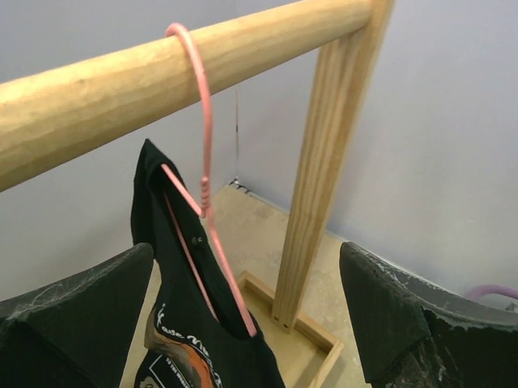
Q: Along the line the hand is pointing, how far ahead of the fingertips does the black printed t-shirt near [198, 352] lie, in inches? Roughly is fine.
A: About 1 in along the axis.
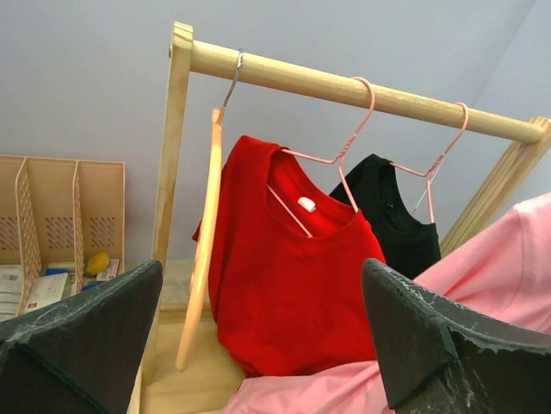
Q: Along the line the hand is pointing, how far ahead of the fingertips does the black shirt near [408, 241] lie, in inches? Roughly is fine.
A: About 8 in along the axis.
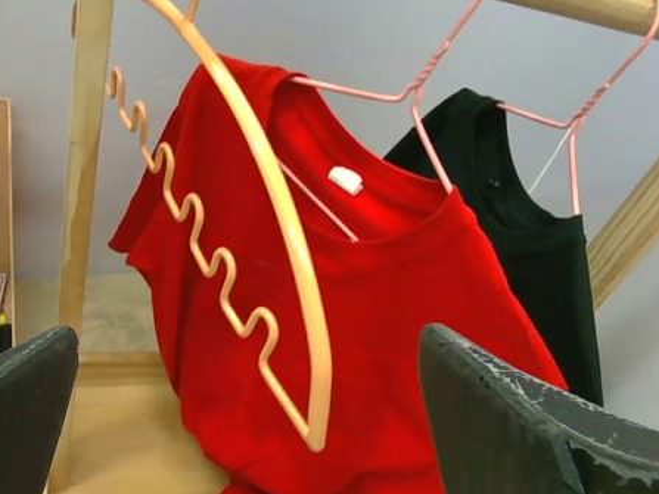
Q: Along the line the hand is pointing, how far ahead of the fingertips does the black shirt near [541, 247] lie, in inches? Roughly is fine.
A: About 8 in along the axis.
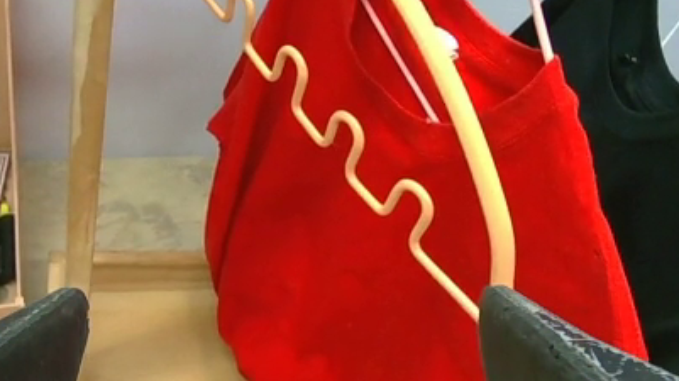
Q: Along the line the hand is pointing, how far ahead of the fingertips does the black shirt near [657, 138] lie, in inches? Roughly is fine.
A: About 8 in along the axis.
